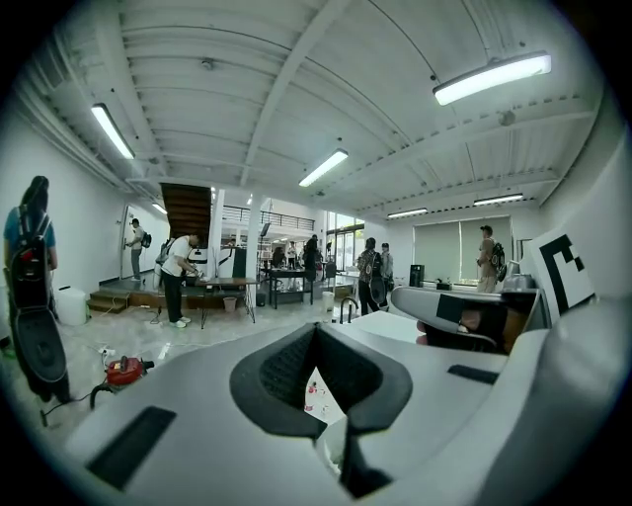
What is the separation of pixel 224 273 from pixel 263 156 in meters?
2.650

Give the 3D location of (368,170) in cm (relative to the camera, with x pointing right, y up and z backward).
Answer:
(95.7, 142.7, -238.0)

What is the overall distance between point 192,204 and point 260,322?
10.659ft

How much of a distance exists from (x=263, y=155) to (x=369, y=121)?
172.5 cm

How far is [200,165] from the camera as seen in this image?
2.298 meters

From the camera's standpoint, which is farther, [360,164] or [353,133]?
[360,164]

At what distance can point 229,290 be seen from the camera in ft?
10.257

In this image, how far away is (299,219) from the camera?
17.536 ft

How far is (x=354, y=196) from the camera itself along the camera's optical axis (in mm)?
3680

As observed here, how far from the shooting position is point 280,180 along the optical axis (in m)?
3.060

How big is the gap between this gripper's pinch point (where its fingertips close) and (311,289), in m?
3.681

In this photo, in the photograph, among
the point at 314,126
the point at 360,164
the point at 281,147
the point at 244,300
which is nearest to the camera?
the point at 314,126

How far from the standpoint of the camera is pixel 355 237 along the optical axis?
16.382ft

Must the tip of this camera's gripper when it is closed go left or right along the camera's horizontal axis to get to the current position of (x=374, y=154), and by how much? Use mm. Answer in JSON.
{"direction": "right", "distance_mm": 965}

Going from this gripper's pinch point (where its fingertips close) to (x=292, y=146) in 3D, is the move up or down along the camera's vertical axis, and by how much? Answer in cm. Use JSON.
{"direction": "up", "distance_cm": 166.2}

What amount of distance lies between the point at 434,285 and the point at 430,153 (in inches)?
157.87

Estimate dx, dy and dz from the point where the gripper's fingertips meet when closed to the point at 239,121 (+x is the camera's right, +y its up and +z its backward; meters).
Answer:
(-0.973, 1.721, -1.325)

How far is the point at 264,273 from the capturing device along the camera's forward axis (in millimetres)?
4477

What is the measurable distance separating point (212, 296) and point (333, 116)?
12.136 feet

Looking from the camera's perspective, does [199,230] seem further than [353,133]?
Yes

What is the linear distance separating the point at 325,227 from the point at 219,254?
135.30 inches

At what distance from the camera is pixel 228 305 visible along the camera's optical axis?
8.867 feet

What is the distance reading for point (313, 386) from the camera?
0.594m

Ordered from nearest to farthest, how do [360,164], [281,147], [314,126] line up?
1. [314,126]
2. [281,147]
3. [360,164]

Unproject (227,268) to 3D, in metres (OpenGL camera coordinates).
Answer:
(-2.049, -0.411, -3.219)

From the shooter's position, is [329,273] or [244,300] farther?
[329,273]

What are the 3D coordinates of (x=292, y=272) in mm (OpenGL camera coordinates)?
(-495, -483, -3320)
